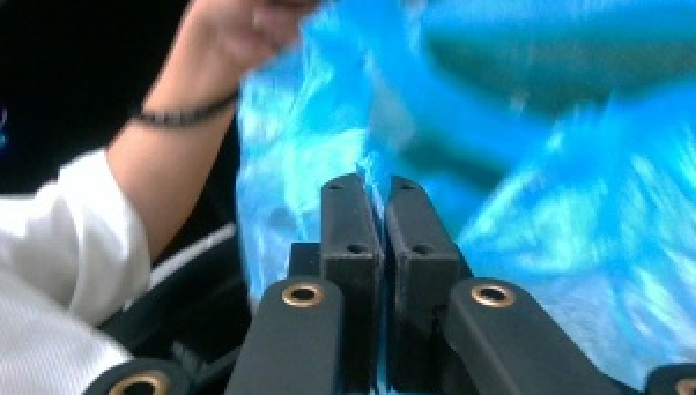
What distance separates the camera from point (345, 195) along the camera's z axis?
101mm

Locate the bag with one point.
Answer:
(572, 220)

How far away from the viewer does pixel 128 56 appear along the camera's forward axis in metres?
1.120

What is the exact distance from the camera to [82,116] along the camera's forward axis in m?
1.175

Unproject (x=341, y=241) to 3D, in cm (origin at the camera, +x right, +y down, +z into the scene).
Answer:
(-0.1, 0.7, 8.2)

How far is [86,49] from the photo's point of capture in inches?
42.78

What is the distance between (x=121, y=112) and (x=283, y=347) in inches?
50.40

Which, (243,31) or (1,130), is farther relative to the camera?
(1,130)

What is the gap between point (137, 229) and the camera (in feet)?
1.429

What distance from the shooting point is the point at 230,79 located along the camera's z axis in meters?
0.390

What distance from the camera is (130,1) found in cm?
104.8

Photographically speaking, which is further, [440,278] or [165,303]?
[165,303]

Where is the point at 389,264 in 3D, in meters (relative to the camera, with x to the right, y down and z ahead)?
(0.007, 0.011, 0.086)

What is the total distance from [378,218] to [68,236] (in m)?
0.391

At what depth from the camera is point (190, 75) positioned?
390 mm

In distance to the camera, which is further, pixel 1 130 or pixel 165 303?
pixel 1 130

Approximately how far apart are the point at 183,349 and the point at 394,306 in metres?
0.491

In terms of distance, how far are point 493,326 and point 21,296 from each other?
0.369 meters
